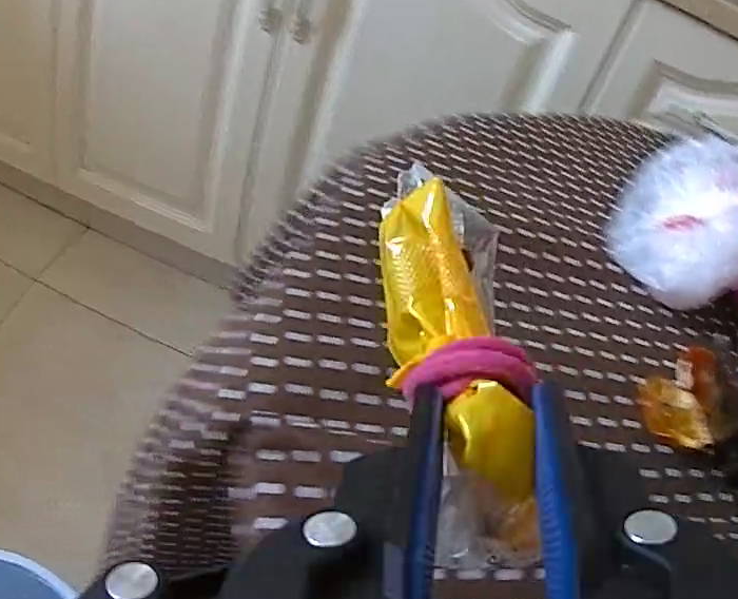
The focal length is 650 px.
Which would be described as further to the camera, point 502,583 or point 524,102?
point 524,102

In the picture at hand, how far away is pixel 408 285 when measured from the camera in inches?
5.50

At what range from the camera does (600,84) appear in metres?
0.726

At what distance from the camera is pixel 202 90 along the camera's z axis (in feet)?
2.942

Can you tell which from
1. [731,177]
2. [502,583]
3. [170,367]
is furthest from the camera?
[170,367]

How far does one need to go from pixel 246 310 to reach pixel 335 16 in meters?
0.627

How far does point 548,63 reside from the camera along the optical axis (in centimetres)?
72.9

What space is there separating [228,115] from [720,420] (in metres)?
0.831

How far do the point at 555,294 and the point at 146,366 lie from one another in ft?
2.865

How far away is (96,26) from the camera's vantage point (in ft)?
2.879

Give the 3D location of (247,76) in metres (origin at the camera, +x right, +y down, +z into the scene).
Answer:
(-0.178, -0.305, 0.862)

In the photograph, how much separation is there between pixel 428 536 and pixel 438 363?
4.3cm

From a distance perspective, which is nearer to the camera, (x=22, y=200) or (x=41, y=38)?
(x=41, y=38)

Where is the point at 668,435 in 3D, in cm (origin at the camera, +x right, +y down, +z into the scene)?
(11.4, 5.5, 22.9)

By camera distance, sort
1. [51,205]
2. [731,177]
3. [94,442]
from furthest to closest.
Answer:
[51,205]
[94,442]
[731,177]

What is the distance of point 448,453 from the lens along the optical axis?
0.116 m

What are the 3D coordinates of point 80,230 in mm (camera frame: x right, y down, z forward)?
(-572, -122, 1186)

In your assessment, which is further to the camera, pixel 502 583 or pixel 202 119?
pixel 202 119

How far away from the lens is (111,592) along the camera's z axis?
7.1cm

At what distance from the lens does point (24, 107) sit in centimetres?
102.6

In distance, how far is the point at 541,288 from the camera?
284 millimetres

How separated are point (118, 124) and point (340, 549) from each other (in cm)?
104.4

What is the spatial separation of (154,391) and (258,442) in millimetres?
865
